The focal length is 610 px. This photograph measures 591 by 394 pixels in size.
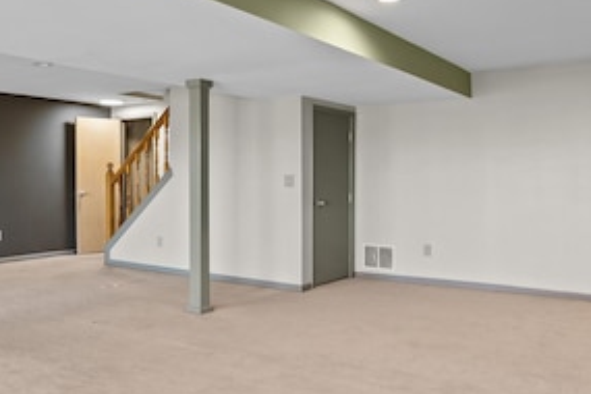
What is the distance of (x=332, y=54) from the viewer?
4.16 metres

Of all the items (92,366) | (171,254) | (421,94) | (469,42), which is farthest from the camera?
(171,254)

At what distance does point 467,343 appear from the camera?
4359 millimetres

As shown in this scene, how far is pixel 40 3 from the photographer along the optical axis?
2843 millimetres

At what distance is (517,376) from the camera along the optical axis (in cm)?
367

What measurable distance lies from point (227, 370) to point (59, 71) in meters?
3.86

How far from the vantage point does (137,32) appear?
3455 mm

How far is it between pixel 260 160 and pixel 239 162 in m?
0.28

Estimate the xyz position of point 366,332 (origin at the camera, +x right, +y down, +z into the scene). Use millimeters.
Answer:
(493, 993, 4576)

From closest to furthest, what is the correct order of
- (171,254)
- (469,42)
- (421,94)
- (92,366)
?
(92,366), (469,42), (421,94), (171,254)

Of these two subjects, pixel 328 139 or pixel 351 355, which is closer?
pixel 351 355

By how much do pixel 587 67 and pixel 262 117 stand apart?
10.1 ft

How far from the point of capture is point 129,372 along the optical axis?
3.54 meters

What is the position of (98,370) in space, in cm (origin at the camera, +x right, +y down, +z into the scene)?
(-119, 103, 355)

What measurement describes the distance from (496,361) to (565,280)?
240cm

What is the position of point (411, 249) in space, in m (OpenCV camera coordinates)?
(1.21, 0.56, 6.73)

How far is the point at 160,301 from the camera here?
5515 millimetres

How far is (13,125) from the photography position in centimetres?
764

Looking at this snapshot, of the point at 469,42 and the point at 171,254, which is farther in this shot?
the point at 171,254

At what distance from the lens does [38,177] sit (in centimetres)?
797

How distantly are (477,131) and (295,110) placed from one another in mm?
1843

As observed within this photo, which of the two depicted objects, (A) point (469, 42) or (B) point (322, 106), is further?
(B) point (322, 106)

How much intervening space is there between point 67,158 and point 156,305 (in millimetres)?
3938
